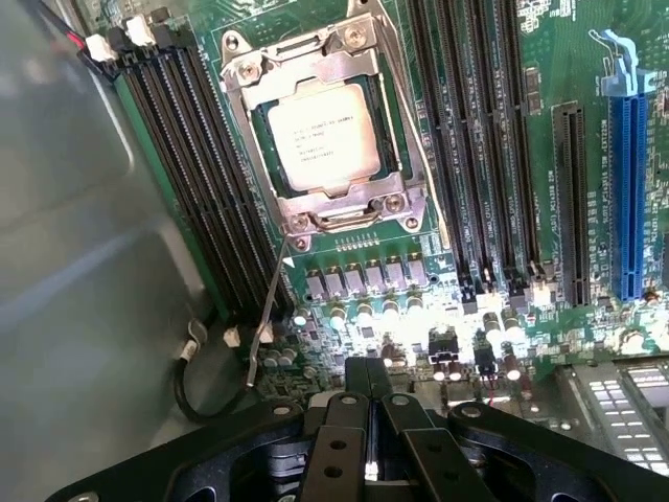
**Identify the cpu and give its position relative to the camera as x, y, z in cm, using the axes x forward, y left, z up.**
(17.7, 0.6, 5.2)

